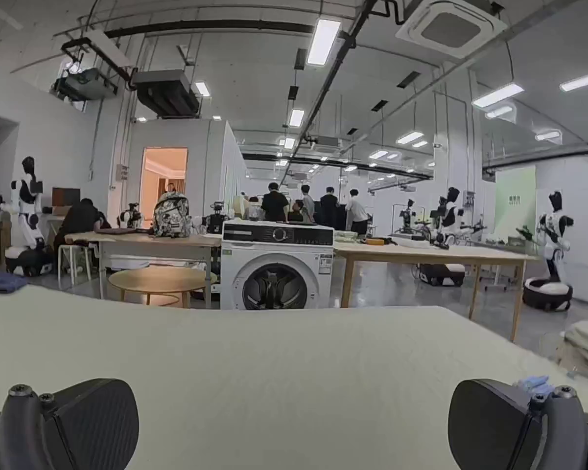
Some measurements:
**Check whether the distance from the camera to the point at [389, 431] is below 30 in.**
yep

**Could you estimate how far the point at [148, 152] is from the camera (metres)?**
6.069 m

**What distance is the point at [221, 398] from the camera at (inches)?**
17.4 in

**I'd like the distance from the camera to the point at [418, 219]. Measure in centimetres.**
681.7 cm

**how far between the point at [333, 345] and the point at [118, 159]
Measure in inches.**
258.4 in

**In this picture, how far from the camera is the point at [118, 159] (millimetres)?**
5393 mm

